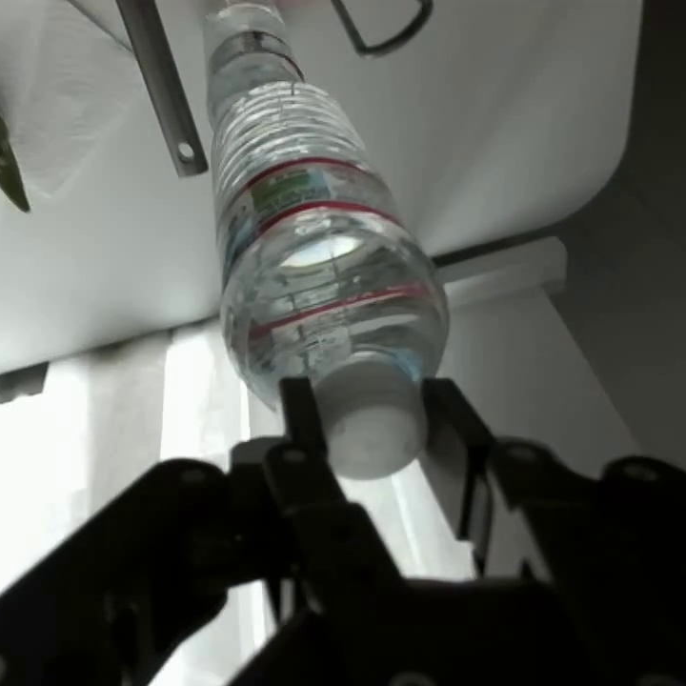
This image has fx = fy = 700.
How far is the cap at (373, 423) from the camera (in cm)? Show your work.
True span ≈ 2.7 cm
Endpoints: (360, 360), (385, 475)
Span in the image = √((385 − 360)² + (475 − 360)²) = 118 px
Depth = focal length × true span ÷ span in the image = 700 × 2.7 ÷ 118 = 16.0 cm
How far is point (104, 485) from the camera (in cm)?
65.3
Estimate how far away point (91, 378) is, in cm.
76.4
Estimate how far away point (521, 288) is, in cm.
73.1
